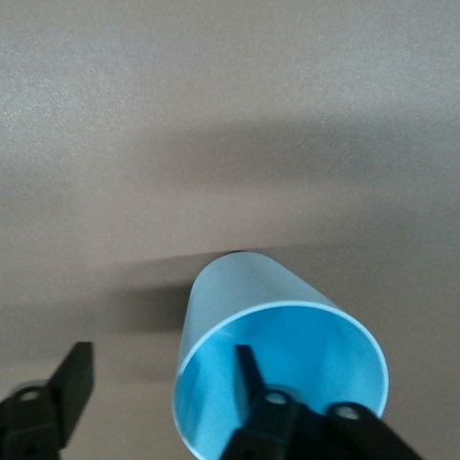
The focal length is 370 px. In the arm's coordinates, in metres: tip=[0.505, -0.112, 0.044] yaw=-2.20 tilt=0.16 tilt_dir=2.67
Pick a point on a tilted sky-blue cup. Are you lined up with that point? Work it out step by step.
Tilted sky-blue cup: at (279, 359)
Spot straight below the gripper: (165, 320)
Offset right in the picture ≈ 0.058 m
Offset up in the picture ≈ -0.011 m
Picture right, in the arm's axes = (cos(yaw), sin(yaw)) = (cos(-2.20), sin(-2.20)) = (-0.589, -0.808)
Picture up, in the arm's axes = (-sin(yaw), cos(yaw)) = (0.808, -0.589)
Move = offset right · picture right + offset up · picture up = 0.058 · (-0.589, -0.808) + (-0.011) · (0.808, -0.589) = (-0.043, -0.040) m
New position = tip + move = (0.505, -0.112) + (-0.043, -0.040) = (0.462, -0.152) m
Length of the move = √((-0.043)² + (-0.040)²) = 0.059 m
Lined up (within 0.02 m)? 0.059 ≥ 0.02, so no
